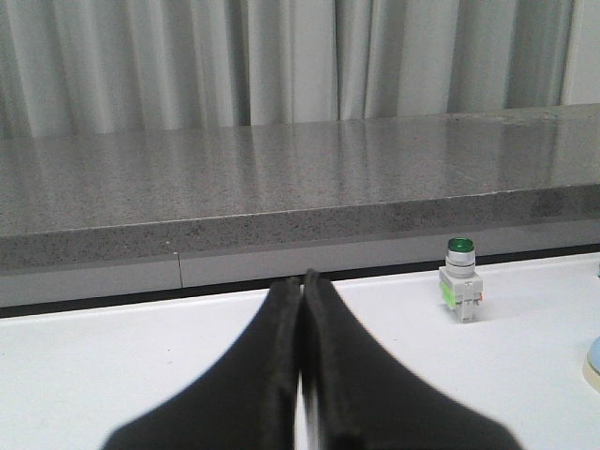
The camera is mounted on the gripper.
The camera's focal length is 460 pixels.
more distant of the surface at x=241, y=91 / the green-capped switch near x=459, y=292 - The surface at x=241, y=91
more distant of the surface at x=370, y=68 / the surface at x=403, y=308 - The surface at x=370, y=68
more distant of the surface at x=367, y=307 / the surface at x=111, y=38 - The surface at x=111, y=38
